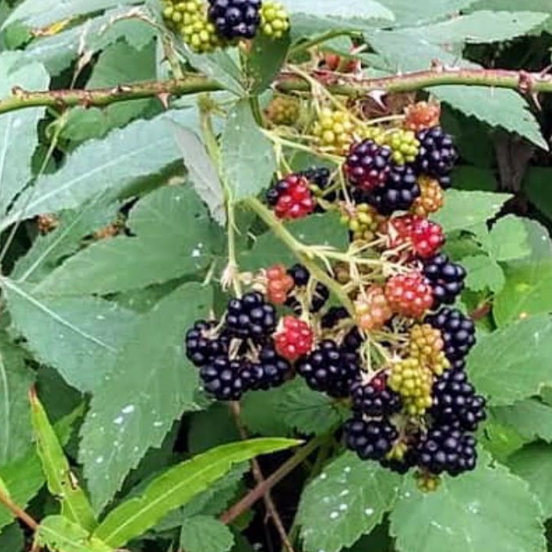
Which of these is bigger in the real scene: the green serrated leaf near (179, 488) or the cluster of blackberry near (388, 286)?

the cluster of blackberry

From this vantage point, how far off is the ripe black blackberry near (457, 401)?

58.4 cm

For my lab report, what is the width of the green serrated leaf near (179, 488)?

1.4 cm

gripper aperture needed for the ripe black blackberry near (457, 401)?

1.8 cm

